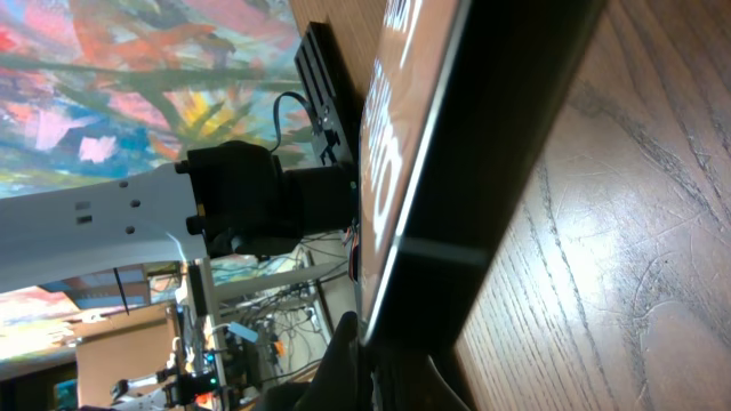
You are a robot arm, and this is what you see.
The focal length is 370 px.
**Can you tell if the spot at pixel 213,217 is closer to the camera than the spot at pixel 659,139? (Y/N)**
N.

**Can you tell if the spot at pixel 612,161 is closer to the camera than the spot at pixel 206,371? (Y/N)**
Y.

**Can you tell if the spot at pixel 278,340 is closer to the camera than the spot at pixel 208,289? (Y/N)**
N.

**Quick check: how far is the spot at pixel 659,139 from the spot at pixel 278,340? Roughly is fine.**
3.24 meters.

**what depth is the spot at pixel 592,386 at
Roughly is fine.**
0.21 meters.

